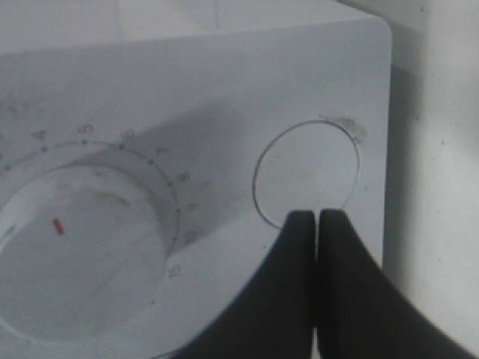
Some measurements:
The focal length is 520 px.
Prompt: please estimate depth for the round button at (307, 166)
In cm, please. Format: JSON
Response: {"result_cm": 15.7}

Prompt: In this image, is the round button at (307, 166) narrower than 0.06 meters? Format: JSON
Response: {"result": true}

